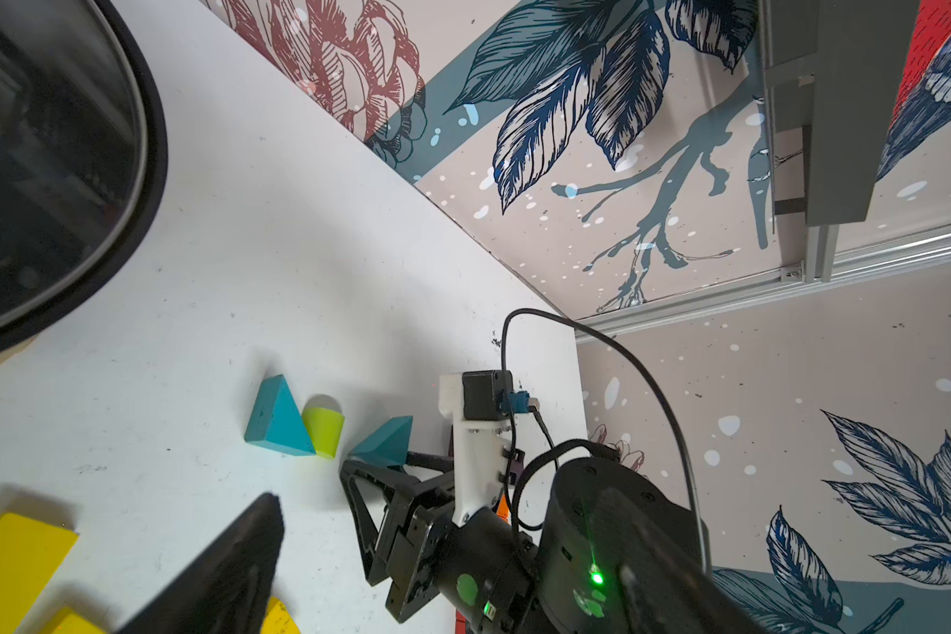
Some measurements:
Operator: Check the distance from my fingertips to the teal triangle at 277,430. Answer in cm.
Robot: About 18.0 centimetres straight-line.
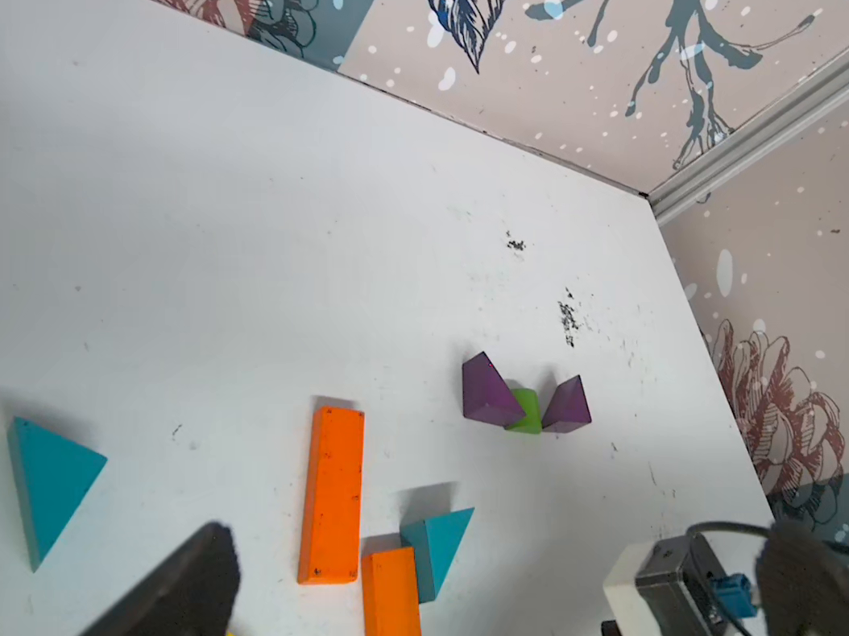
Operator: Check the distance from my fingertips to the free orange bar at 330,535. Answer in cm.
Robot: About 25.0 centimetres straight-line.
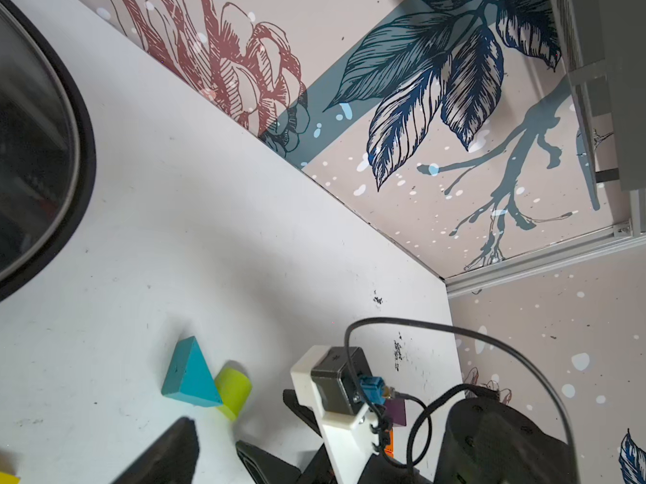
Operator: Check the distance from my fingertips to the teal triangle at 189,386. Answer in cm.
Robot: About 19.6 centimetres straight-line.
